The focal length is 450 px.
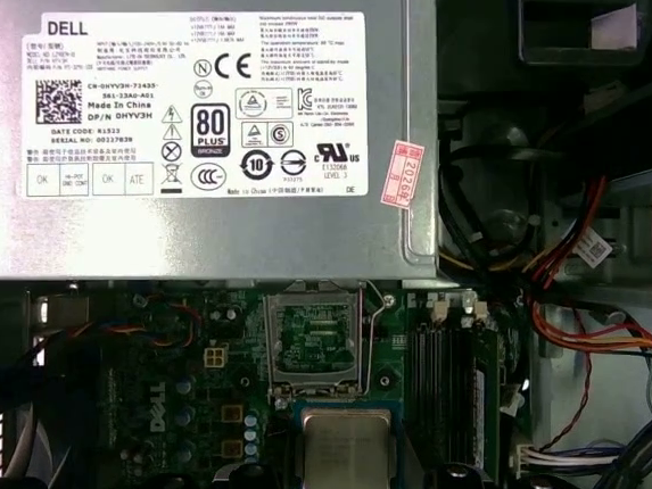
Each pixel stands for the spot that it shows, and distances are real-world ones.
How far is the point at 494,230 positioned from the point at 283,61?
0.192 metres

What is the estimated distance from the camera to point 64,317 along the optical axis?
8.27 inches

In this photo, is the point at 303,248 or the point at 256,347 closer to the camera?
the point at 303,248

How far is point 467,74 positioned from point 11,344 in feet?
0.782

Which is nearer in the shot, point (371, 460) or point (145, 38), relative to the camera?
point (145, 38)

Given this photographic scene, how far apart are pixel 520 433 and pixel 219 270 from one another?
0.198m

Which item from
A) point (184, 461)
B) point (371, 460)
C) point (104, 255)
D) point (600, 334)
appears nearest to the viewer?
point (104, 255)

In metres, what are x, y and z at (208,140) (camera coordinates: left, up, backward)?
(0.026, 0.023, -0.102)

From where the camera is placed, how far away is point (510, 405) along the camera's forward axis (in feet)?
0.746

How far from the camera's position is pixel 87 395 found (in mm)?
181

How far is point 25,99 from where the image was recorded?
10.0 cm

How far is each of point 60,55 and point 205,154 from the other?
40 millimetres

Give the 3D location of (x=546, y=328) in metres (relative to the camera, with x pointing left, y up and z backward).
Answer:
(-0.108, -0.041, -0.219)

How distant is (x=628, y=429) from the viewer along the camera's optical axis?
25.9 cm

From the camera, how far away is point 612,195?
8.44 inches

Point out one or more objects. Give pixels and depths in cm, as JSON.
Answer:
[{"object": "socket", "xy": [315, 340], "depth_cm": 24.2}, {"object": "grey power supply", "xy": [186, 249], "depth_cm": 10.0}]

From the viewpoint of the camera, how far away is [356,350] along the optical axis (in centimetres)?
24.0

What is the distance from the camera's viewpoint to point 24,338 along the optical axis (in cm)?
19.5
